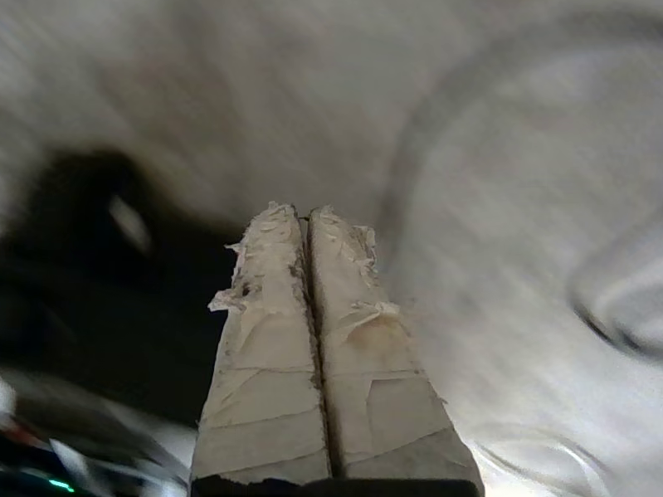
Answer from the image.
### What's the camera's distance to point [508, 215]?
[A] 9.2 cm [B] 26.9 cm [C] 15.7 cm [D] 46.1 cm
D

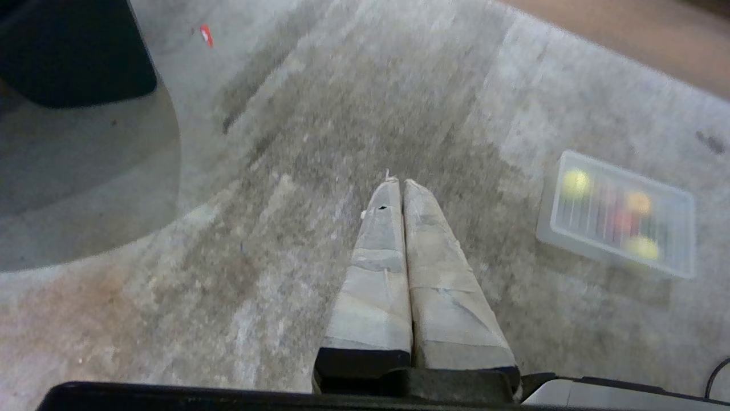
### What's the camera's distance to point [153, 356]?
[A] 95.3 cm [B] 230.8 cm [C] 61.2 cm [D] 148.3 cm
C

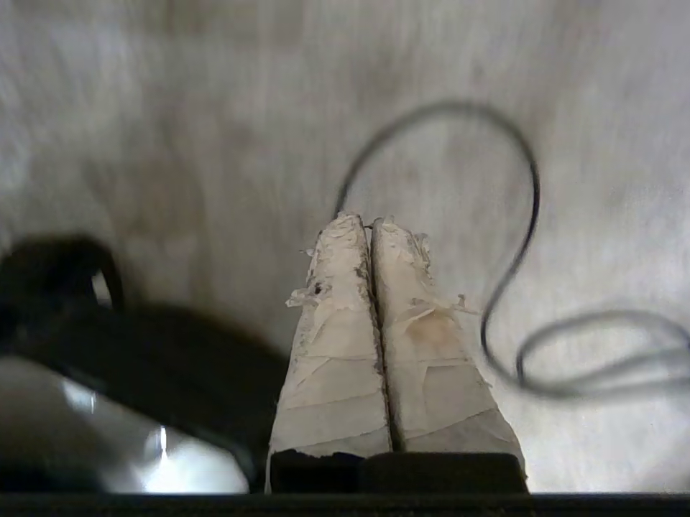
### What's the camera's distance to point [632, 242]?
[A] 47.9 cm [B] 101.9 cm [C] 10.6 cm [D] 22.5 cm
A

